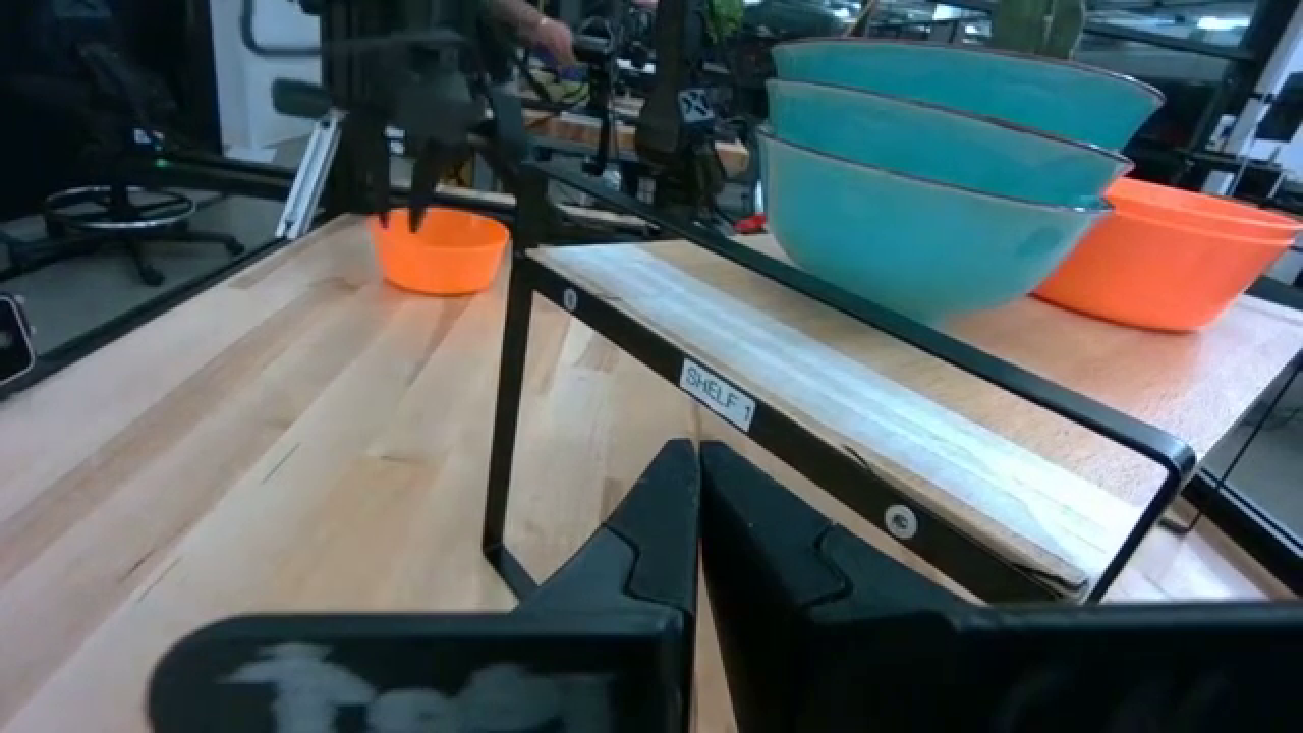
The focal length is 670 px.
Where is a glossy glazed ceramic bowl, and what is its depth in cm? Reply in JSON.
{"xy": [939, 247], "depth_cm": 18.8}
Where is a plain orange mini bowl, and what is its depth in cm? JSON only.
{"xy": [1165, 263], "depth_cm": 27.3}
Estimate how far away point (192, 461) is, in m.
0.330
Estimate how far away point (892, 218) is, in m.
0.189
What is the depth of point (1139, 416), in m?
0.216
